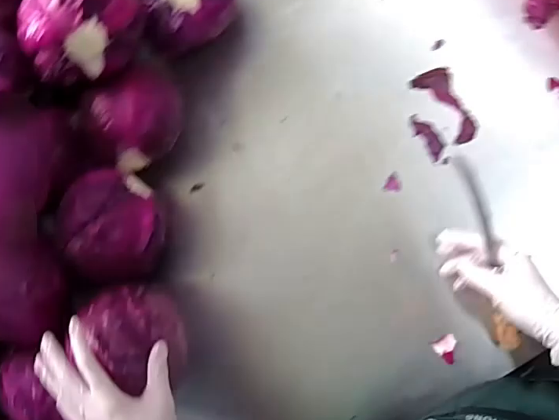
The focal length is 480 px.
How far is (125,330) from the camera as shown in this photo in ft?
1.336

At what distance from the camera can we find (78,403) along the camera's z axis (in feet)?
1.197

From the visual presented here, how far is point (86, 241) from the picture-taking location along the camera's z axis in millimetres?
427

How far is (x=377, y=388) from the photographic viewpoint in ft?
1.534

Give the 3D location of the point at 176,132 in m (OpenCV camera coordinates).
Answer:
(-0.111, -0.082, 0.502)

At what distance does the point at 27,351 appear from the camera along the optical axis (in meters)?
0.424

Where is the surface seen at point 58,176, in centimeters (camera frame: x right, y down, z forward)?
(-23.7, -3.7, 47.6)

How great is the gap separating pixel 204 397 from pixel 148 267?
0.169m

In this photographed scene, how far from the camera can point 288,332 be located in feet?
1.613

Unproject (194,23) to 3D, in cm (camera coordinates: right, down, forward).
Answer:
(-9.1, -18.8, 46.1)

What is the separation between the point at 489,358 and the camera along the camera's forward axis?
1.451ft

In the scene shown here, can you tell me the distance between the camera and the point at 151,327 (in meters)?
0.422

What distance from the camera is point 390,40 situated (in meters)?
0.508
